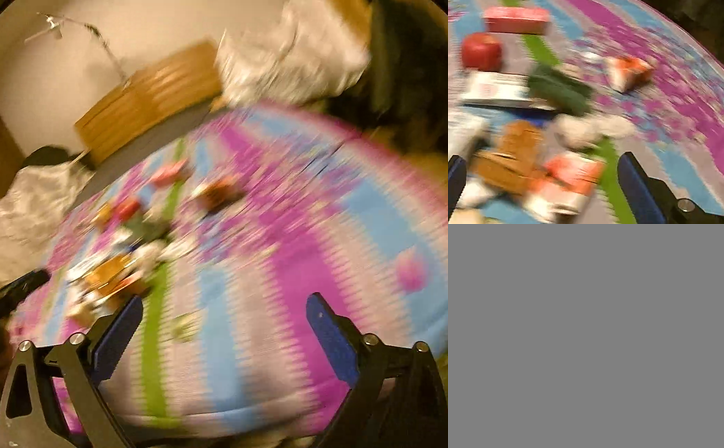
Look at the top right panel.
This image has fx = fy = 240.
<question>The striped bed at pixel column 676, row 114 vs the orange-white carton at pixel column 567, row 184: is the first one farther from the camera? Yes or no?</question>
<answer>Yes.</answer>
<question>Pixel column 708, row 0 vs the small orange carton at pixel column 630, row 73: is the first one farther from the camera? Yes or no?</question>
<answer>Yes.</answer>
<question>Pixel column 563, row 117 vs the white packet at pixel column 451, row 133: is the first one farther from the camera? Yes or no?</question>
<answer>Yes.</answer>
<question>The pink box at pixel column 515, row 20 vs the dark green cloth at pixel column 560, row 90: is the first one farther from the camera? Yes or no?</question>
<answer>Yes.</answer>
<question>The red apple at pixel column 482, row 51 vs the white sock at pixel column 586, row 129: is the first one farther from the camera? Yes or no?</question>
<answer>Yes.</answer>
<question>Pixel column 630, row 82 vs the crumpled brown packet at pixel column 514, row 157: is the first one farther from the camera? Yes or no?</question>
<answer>Yes.</answer>
